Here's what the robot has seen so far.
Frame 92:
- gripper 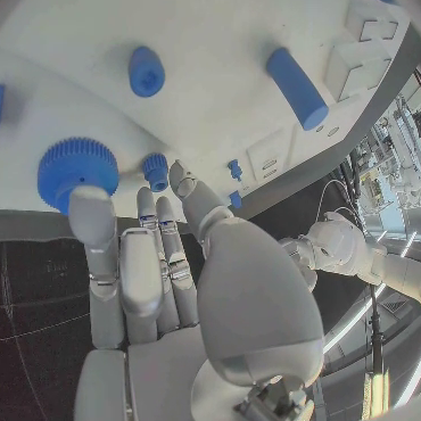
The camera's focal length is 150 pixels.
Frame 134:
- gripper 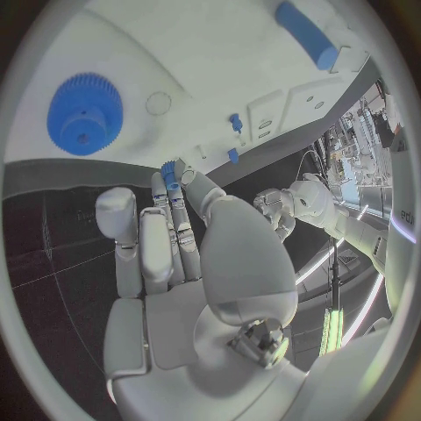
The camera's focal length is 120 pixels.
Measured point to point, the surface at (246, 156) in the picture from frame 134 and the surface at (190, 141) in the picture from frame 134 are 23.6 cm apart.
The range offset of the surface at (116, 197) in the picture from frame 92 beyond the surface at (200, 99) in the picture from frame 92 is 6.0 cm.
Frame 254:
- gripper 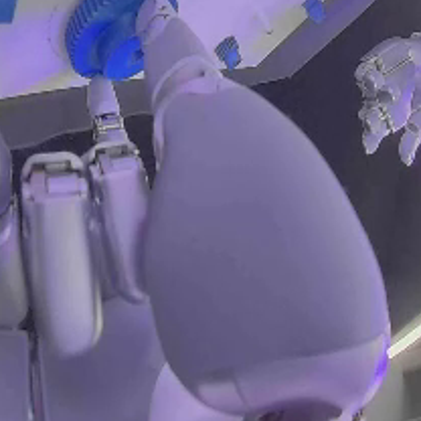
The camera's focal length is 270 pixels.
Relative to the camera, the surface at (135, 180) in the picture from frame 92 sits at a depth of 13.8 cm.
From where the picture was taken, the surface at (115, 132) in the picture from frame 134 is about 7.3 cm away.
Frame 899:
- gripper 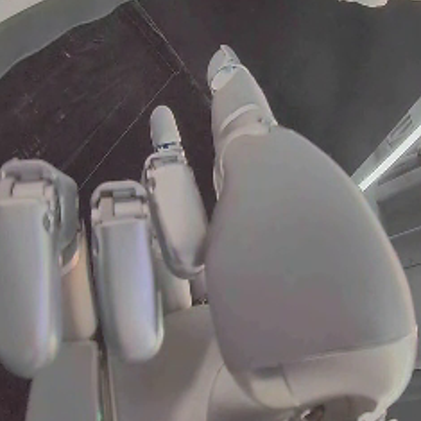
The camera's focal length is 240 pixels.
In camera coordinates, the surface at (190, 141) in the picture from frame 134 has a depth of 16.7 cm.
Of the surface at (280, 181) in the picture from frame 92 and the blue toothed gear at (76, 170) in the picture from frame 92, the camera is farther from the surface at (280, 181) in the picture from frame 92.
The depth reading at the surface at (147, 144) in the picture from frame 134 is 13.0 cm.
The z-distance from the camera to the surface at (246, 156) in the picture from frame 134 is 34.2 cm.
